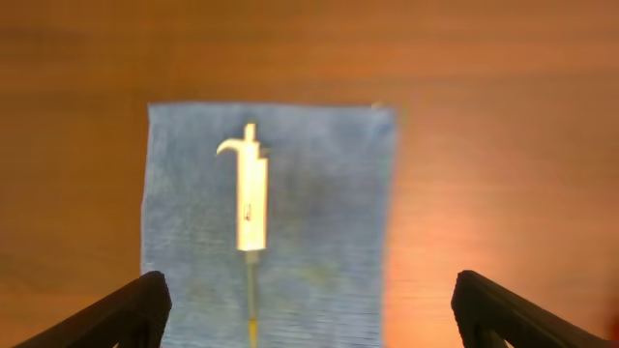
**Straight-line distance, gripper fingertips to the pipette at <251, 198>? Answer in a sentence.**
The separation between the fingertips and the pipette at <251, 198> measures 257mm.

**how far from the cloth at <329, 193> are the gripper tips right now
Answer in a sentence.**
Right now, the cloth at <329, 193> is 268mm from the gripper tips.

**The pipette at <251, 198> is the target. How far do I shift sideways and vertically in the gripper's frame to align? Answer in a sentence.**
The sideways and vertical offset from the gripper's axis to the pipette at <251, 198> is 71mm to the left and 104mm down.

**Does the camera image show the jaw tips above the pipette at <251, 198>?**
No.

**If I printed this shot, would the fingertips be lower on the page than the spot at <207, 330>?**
No.

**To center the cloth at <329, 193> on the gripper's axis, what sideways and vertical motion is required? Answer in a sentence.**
In the gripper's frame, pointing the fingers straight at the cloth at <329, 193> calls for a shift of 14mm to the right and 107mm down.

